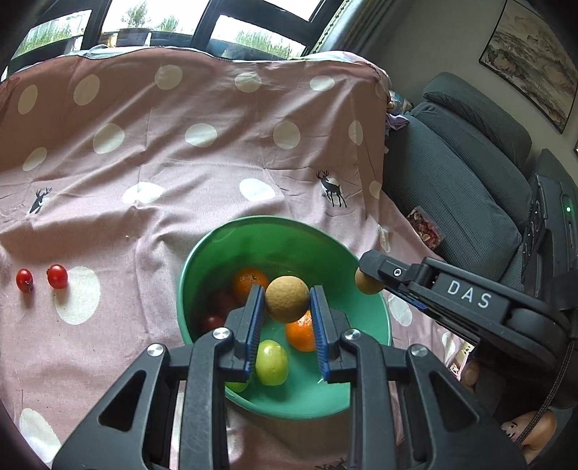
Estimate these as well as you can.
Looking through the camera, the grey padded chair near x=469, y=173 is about 561 mm away.
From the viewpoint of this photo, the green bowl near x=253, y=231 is 239 mm away.
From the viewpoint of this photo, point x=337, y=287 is 267 mm away.
